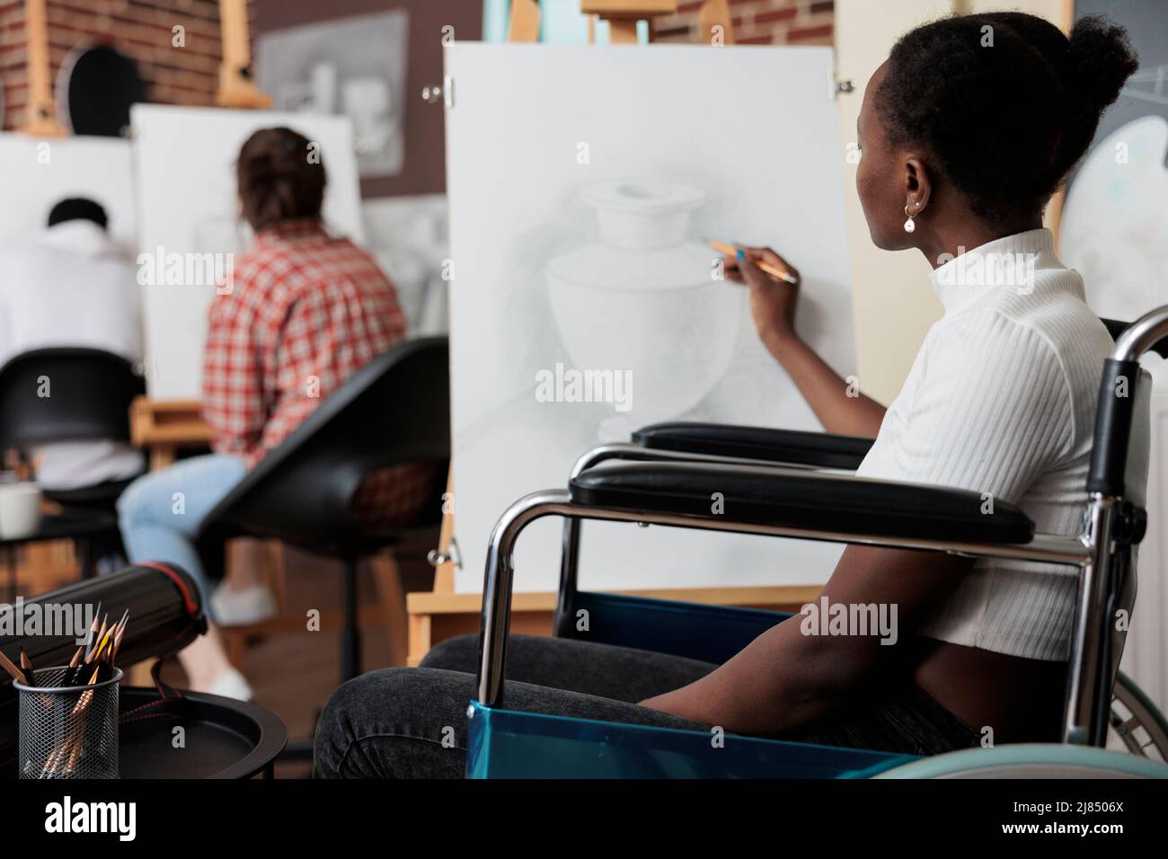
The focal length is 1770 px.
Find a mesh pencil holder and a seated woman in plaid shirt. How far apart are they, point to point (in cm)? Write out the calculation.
Mesh pencil holder: pixel (68, 727), depth ≈ 168.5 cm
Seated woman in plaid shirt: pixel (268, 376), depth ≈ 345.3 cm
Gap in the image plane ≈ 40.6 cm
Depth gap = 345.3 - 168.5 = 176.8 cm
Straight-line distance = √(gap in the image plane² + depth gap²) = √(40.6² + 176.8²) = 181.4 cm
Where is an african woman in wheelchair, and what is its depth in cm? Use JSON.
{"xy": [941, 434], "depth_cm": 164.6}
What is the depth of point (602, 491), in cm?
155.1
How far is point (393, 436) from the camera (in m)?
3.228
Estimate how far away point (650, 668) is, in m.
2.032
